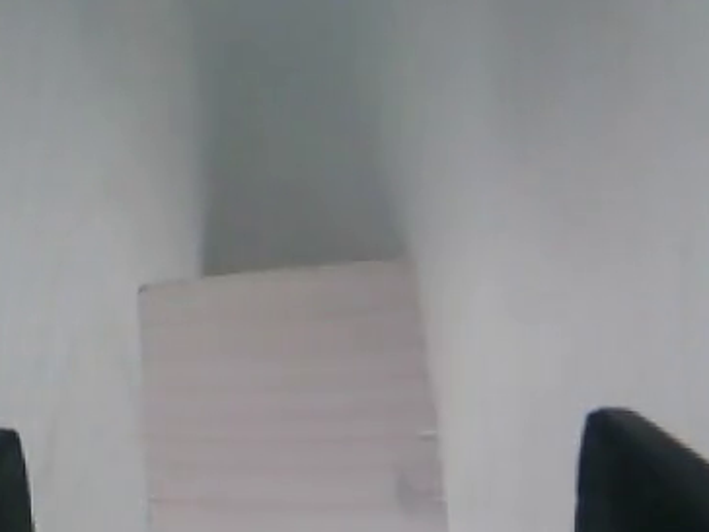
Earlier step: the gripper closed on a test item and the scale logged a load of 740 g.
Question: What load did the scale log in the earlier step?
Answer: 740 g

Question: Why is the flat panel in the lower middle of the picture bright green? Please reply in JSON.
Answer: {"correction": "The panel is not bright green; it is a pale pinkish grey with faint horizontal lines."}

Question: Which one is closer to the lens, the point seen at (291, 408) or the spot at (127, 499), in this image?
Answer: point seen at (291, 408)

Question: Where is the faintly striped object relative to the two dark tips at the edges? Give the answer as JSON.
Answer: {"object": "faintly striped pale object", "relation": "between", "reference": "the two dark tips at the left and right edges"}

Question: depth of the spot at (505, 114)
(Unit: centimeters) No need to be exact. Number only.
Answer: 18

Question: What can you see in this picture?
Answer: A blurry close-up shows a pale, faintly striped flat-faced object against a whitish background with a grey shaded area above it, and dark gripper tips at the lower left and right edges.

